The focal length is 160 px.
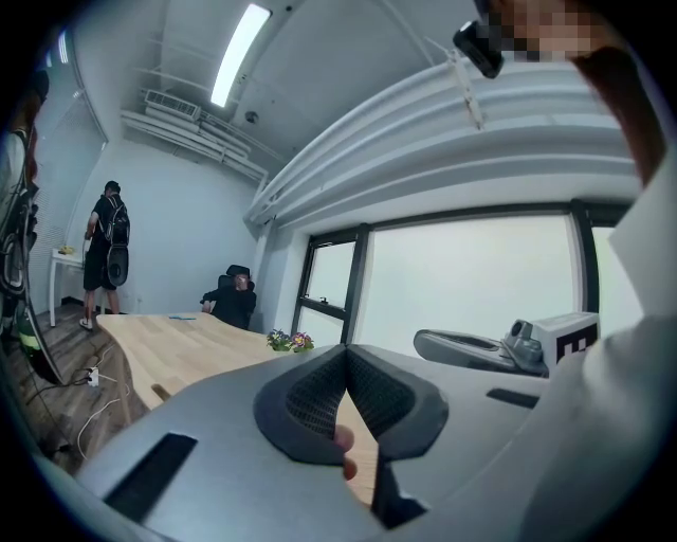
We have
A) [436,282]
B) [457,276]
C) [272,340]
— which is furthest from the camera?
[436,282]

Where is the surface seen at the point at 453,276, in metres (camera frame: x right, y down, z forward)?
(0.804, 0.049, 1.007)

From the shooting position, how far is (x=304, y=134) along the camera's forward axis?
1943mm

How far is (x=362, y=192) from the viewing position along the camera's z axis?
1.286 metres

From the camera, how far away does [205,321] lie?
2.743 feet

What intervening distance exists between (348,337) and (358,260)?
0.693m

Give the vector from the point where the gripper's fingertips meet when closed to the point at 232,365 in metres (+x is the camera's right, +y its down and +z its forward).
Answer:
(-0.427, 0.316, 0.382)

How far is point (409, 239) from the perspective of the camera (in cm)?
128.0

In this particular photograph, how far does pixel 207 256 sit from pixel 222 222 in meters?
0.590

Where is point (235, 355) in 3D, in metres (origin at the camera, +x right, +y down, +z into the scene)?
(-0.461, 0.373, 0.576)

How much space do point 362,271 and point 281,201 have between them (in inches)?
47.25

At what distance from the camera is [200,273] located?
77.38 inches

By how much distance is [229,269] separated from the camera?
1983 millimetres

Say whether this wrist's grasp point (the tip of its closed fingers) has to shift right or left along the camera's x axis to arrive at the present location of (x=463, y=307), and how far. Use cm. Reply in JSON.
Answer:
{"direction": "right", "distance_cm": 83.1}

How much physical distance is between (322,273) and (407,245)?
1045 mm

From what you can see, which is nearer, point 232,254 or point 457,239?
point 457,239

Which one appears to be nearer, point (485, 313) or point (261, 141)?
point (485, 313)

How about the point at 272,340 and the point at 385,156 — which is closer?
the point at 272,340

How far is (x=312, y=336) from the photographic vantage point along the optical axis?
178.2cm

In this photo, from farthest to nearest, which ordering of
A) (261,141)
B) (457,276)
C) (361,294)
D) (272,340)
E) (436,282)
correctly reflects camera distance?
(261,141), (361,294), (436,282), (457,276), (272,340)

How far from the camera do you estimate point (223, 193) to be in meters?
2.140

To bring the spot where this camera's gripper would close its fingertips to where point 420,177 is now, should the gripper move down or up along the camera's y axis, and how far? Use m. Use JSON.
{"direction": "up", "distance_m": 0.682}

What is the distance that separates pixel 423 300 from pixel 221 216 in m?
2.955

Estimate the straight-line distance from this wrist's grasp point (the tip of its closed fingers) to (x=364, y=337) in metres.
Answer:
1.381

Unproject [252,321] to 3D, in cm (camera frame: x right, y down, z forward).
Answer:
(-146.8, 85.3, 238.8)

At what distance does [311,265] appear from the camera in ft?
6.810

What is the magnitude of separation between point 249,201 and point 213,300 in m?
1.789
